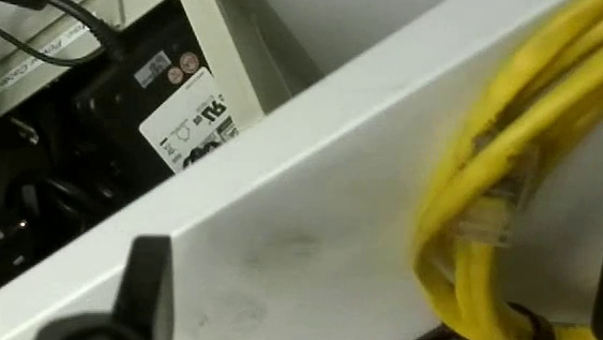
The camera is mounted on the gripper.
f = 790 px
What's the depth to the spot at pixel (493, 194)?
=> 16.3 centimeters.
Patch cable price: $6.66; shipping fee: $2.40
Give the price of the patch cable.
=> $6.66
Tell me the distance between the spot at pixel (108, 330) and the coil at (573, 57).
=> 9.9 centimeters.
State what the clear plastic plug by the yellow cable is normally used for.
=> Connecting a network cable
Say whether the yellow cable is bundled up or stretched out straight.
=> The yellow cable is bundled up in loops.
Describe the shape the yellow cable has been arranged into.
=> A looped coil
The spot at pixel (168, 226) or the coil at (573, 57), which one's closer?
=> The coil at (573, 57).
